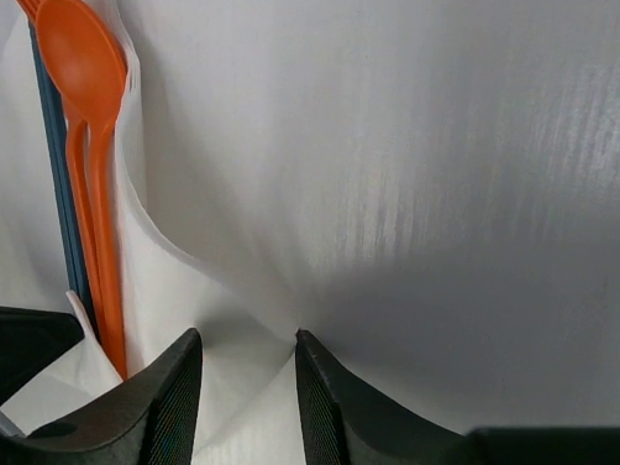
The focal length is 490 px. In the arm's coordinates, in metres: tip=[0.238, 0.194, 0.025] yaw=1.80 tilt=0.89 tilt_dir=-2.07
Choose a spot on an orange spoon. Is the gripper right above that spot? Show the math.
Orange spoon: at (82, 55)
Spot straight below the gripper: (273, 328)
Offset right in the picture ≈ -0.075 m
Offset up in the picture ≈ 0.085 m
Picture right, in the arm's axes = (cos(yaw), sin(yaw)) = (cos(1.80), sin(1.80)) = (-0.227, 0.974)
Picture up, in the arm's axes = (-sin(yaw), cos(yaw)) = (-0.974, -0.227)
Move = offset right * picture right + offset up * picture up = -0.075 * (-0.227, 0.974) + 0.085 * (-0.974, -0.227) = (-0.066, -0.092) m
Target = tip + move = (0.238, 0.194) + (-0.066, -0.092) = (0.172, 0.102) m
Distance to move = sqrt((-0.066)^2 + (-0.092)^2) = 0.113 m
Lined up (within 0.02 m)? 0.113 >= 0.02, so no
